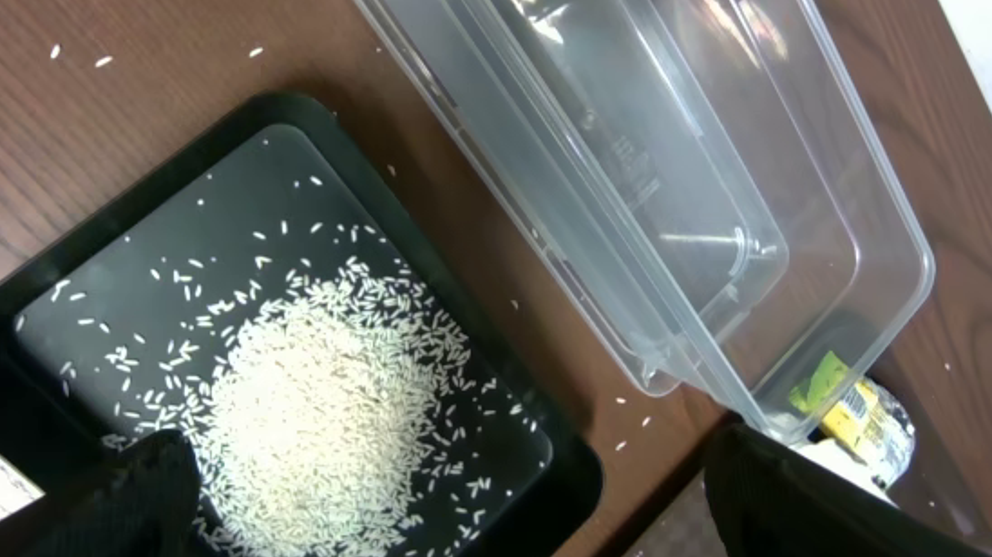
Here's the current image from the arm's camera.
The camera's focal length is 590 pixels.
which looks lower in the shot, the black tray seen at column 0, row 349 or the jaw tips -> The jaw tips are lower in the shot.
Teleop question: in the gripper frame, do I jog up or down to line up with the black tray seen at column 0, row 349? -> Shift down.
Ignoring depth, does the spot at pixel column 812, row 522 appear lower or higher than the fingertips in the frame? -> In the frame, the spot at pixel column 812, row 522 appears lower than the fingertips.
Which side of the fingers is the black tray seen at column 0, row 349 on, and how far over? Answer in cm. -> It's 20 cm to the left.
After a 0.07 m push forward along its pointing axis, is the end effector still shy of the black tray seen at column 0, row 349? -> yes
